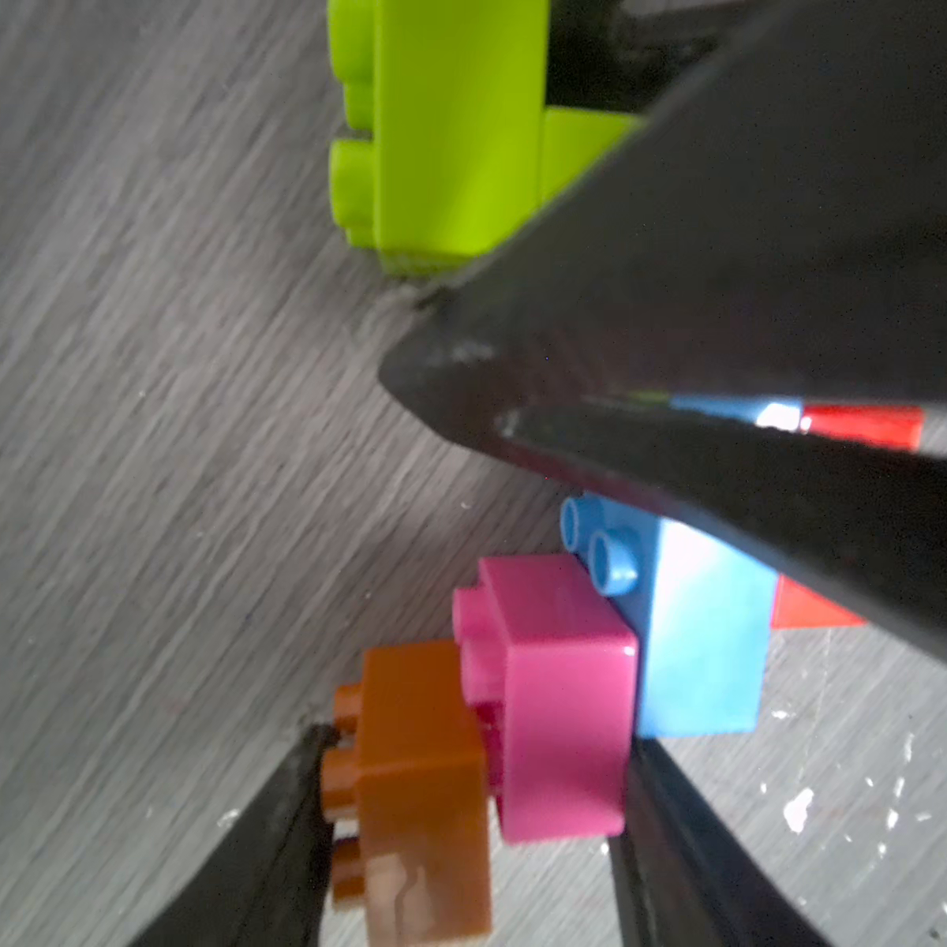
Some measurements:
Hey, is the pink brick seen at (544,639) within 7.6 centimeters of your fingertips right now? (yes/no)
yes

